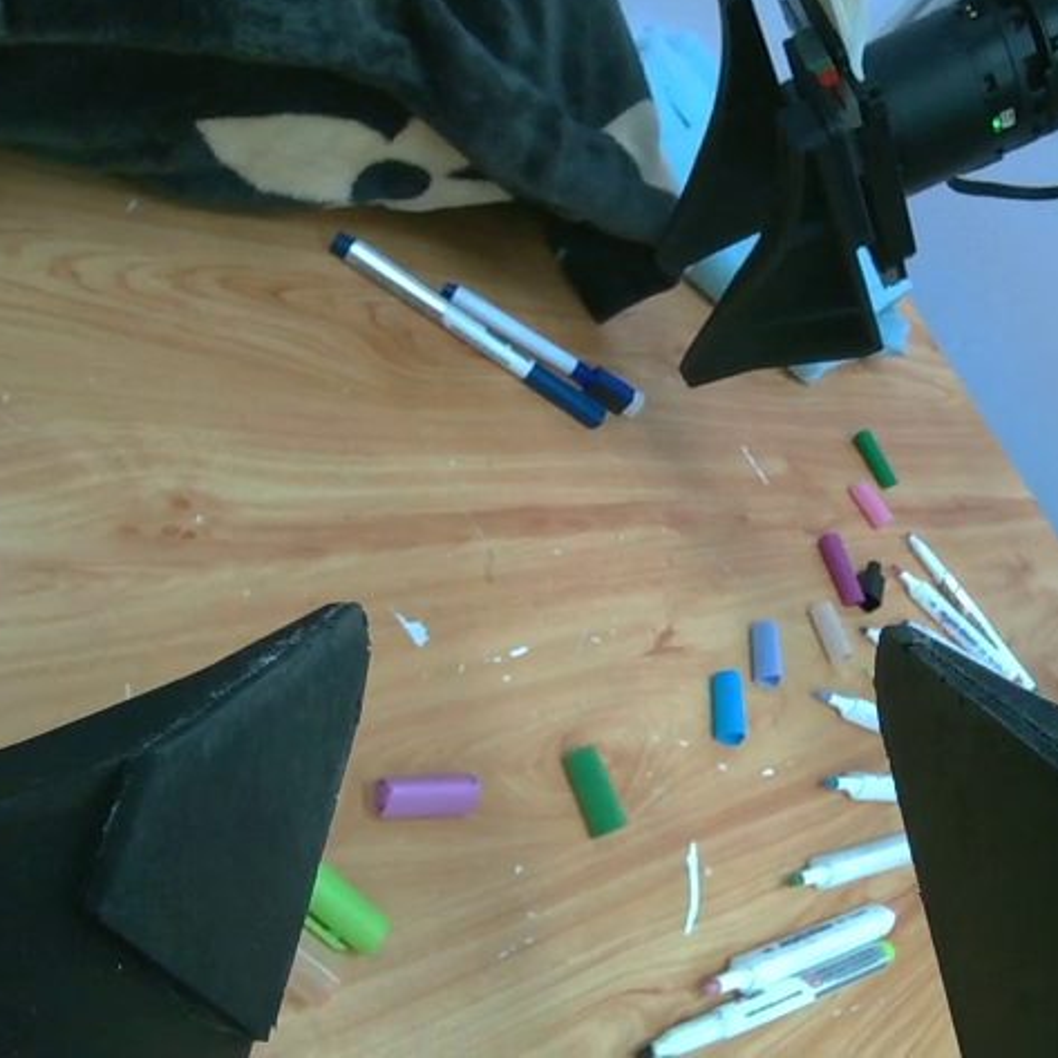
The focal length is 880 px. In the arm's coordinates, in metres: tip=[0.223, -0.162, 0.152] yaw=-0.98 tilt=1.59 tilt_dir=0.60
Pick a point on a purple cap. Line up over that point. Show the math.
Purple cap: pixel (408, 795)
Spot straight below the gripper: (310, 875)
Error right in the picture ~ 0.020 m
Error up in the picture ~ 0.026 m
Picture right, in the arm's axes = (cos(yaw), sin(yaw)) = (cos(-0.98), sin(-0.98)) = (0.557, -0.830)
Picture up, in the arm's axes = (-sin(yaw), cos(yaw)) = (0.830, 0.557)
Move = error right * picture right + error up * picture up = 0.020 * (0.557, -0.830) + 0.026 * (0.830, 0.557) = (0.033, -0.002) m
Goal = tip + move = (0.223, -0.162) + (0.033, -0.002) = (0.256, -0.164) m
Length of the move = sqrt(0.033**2 + (-0.002)**2) = 0.033 m
Lined up to begin with (within 0.02 m)? 0.033 >= 0.02, so no
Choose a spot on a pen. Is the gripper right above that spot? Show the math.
Pen: pixel (352, 251)
Spot straight below the gripper: (310, 875)
Error right in the picture ~ -0.052 m (measured parallel to the ground, though from here the point appears right of the landing spot)
Error up in the picture ~ 0.247 m
Picture right, in the arm's axes = (cos(yaw), sin(yaw)) = (cos(-0.98), sin(-0.98)) = (0.557, -0.830)
Picture up, in the arm's axes = (-sin(yaw), cos(yaw)) = (0.830, 0.557)
Move = error right * picture right + error up * picture up = -0.052 * (0.557, -0.830) + 0.247 * (0.830, 0.557) = (0.176, 0.181) m
Goal = tip + move = (0.223, -0.162) + (0.176, 0.181) = (0.399, 0.019) m
Length of the move = sqrt(0.176**2 + 0.181**2) = 0.252 m
Lined up (within 0.02 m)? 0.252 >= 0.02, so no
